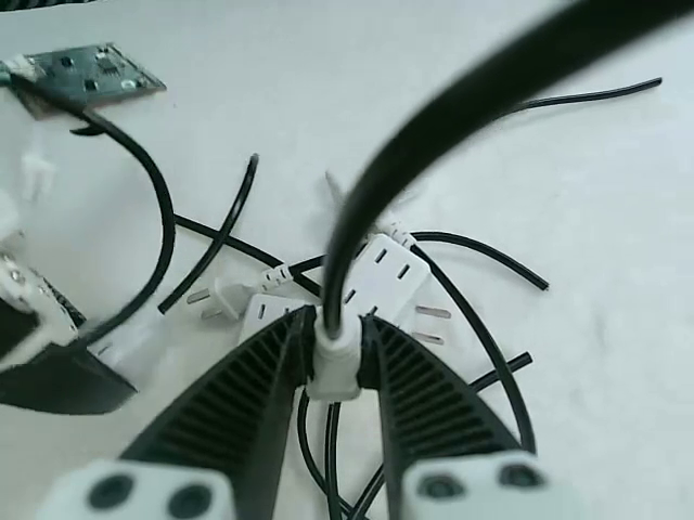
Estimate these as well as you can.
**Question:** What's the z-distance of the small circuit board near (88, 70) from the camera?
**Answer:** About 363 mm from the camera.

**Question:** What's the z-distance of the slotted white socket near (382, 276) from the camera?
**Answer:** About 200 mm from the camera.

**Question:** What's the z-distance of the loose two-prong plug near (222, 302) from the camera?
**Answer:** About 239 mm from the camera.

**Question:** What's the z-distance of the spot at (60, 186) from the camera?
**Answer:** About 315 mm from the camera.

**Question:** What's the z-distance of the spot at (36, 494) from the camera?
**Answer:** About 226 mm from the camera.

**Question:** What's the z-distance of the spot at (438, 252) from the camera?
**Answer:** About 244 mm from the camera.

